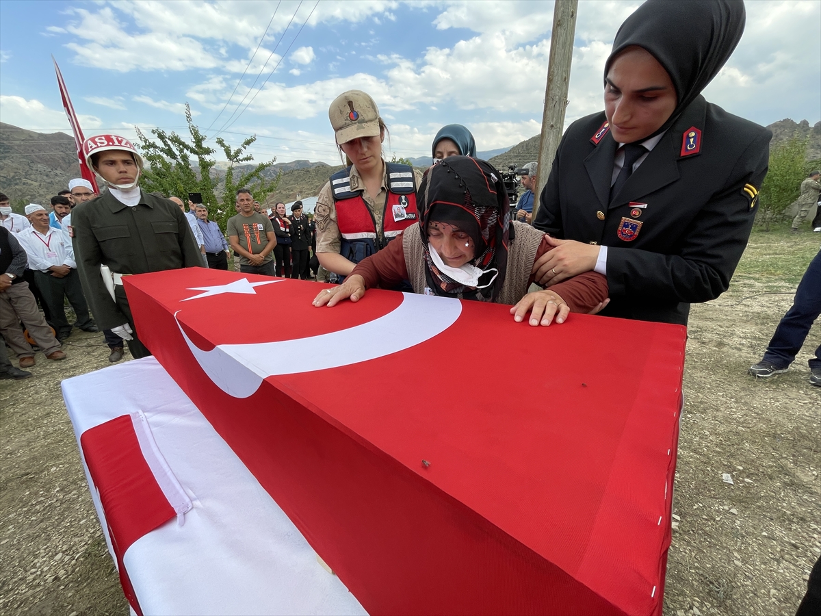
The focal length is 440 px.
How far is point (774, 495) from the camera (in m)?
1.51
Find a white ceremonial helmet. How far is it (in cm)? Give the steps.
Location: (110, 145)
Opposite edges: (87, 138), (140, 174)
Apparent size = sqrt((140 - 87)**2 + (174 - 138)**2) = 64 px
Physical size ~ 25.8 cm
Distance from the camera = focal length * physical size / apparent size = 440 * 25.8 / 64 = 177.4 cm
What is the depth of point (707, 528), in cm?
139.3
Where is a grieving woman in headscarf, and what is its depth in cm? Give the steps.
Location: (471, 250)
Opposite edges: (368, 257), (604, 279)
Apparent size = sqrt((604 - 368)**2 + (279 - 257)**2) = 237 px
Physical size ~ 57.2 cm
Distance from the camera = focal length * physical size / apparent size = 440 * 57.2 / 237 = 106.2 cm
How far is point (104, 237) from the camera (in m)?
1.92
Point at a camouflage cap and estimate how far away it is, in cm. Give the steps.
Location: (354, 116)
Opposite edges: (334, 98), (376, 135)
Apparent size = sqrt((376 - 334)**2 + (135 - 98)**2) = 56 px
Physical size ~ 19.2 cm
Distance from the camera = focal length * physical size / apparent size = 440 * 19.2 / 56 = 150.9 cm
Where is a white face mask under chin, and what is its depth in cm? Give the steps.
Location: (462, 272)
Opposite edges: (430, 257), (492, 283)
Apparent size = sqrt((492 - 430)**2 + (283 - 257)**2) = 67 px
Physical size ~ 16.1 cm
Distance from the camera = focal length * physical size / apparent size = 440 * 16.1 / 67 = 105.7 cm
